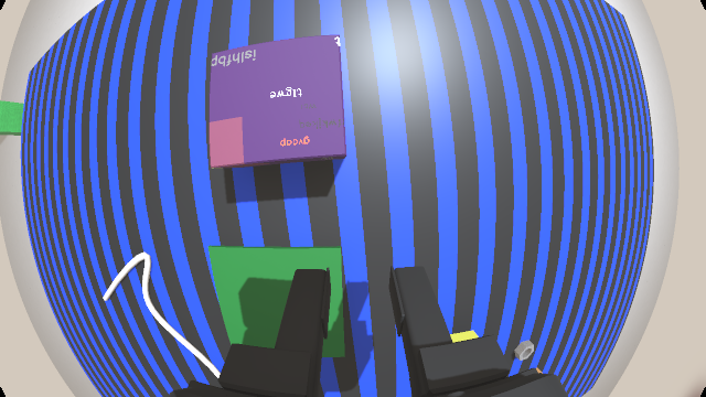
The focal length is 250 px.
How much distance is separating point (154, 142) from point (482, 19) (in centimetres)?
27.4

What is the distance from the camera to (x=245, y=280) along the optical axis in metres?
0.16

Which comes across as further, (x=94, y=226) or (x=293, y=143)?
(x=94, y=226)

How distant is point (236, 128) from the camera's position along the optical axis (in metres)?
0.10

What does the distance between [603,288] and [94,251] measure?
0.59 meters

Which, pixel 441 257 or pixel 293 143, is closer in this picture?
pixel 293 143

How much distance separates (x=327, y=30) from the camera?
14.2 centimetres

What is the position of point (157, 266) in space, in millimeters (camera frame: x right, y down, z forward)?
(-161, 56, 154)

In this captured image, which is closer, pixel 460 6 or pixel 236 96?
pixel 236 96

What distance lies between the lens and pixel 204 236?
6.07 inches

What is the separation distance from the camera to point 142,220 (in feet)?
0.49

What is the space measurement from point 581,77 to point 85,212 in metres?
0.52

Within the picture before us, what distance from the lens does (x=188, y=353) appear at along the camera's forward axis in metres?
0.17

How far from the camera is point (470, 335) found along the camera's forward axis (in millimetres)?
170

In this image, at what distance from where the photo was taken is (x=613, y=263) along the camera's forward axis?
187mm

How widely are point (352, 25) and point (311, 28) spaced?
1.10 inches

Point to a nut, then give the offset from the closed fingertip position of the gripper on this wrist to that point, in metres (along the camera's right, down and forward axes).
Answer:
[522, 349], offset (0.169, 0.120, 0.078)

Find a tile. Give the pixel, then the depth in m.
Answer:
(266, 289), 0.158 m

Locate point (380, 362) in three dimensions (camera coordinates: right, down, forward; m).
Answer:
(0.022, 0.136, 0.175)

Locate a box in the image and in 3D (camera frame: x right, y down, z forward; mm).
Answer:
(277,103), at (-35, -44, 105)
